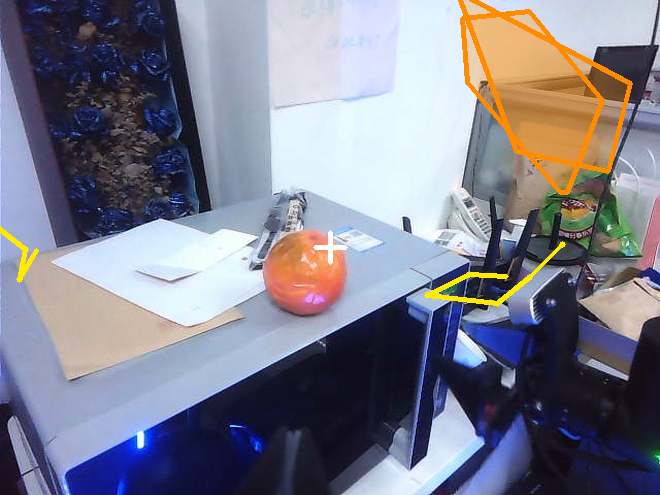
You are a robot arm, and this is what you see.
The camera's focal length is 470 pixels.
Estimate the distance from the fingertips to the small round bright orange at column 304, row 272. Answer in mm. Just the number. 311
